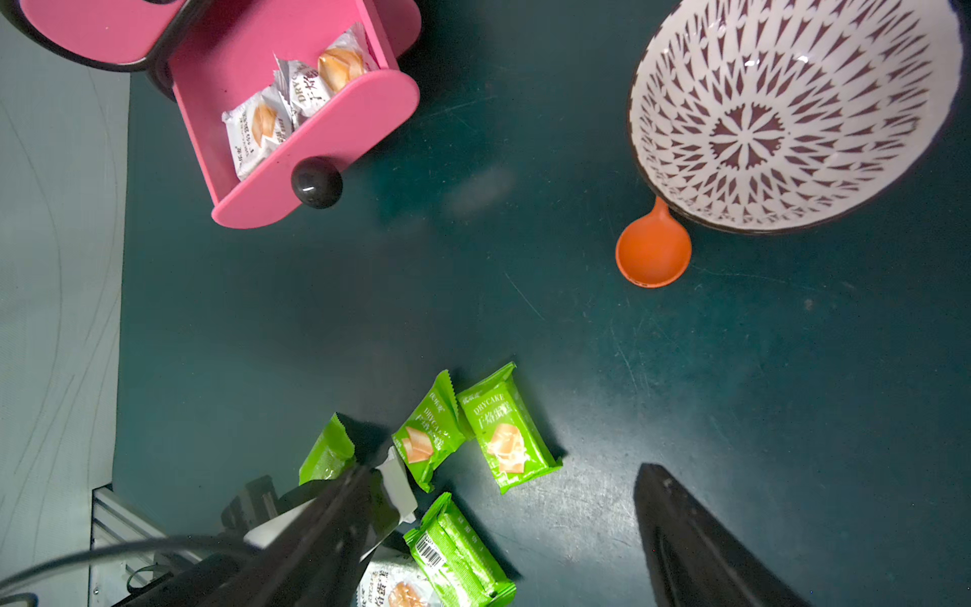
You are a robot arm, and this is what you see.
Prompt: gripper to the patterned bowl @ [788, 105] move?? left right up down fwd back
Answer in m.
Response: right by 0.154; up by 0.092; forward by 0.140

Prompt: gripper to the orange scoop @ [653, 252] move?? left right up down fwd back
Answer in m.
Response: right by 0.098; up by 0.016; forward by 0.140

